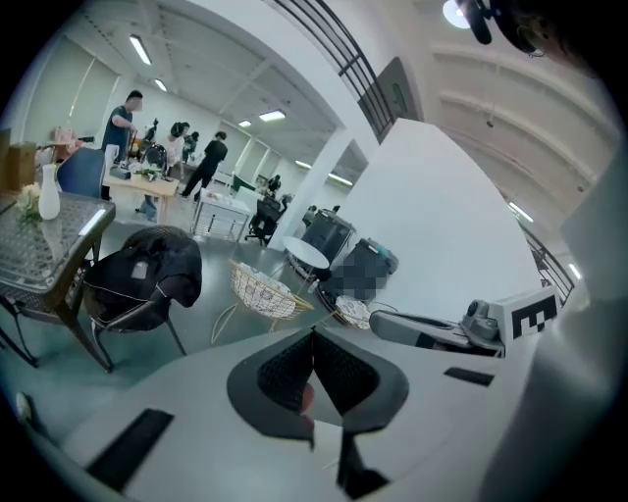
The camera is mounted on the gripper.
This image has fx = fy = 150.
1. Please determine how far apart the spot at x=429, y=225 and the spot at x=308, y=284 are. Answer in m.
1.763 m
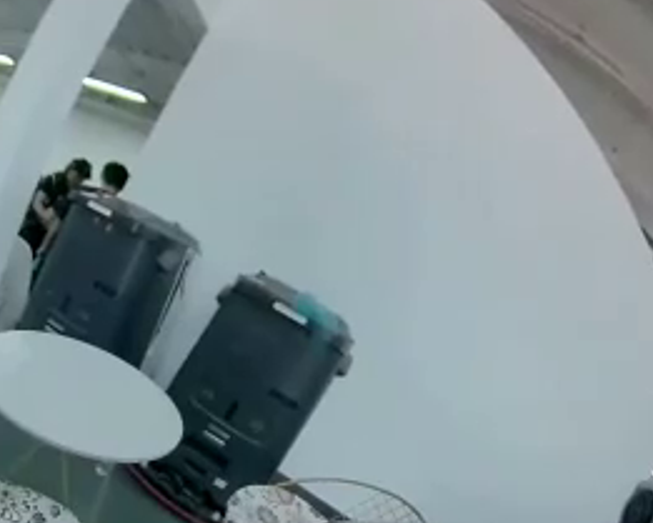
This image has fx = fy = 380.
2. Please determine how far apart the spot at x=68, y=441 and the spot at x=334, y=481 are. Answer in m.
1.483 m
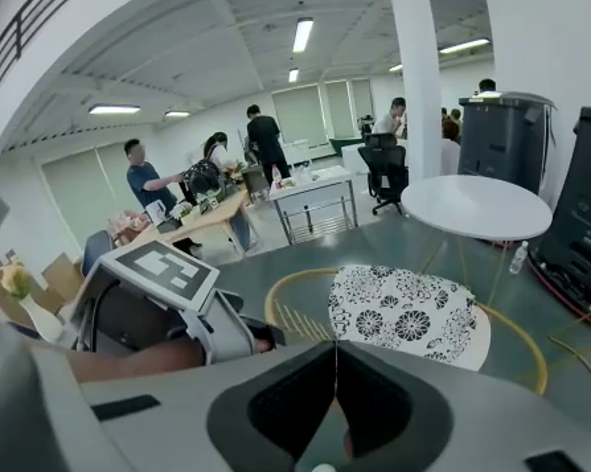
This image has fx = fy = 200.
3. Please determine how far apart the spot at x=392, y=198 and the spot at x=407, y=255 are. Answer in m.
1.145 m
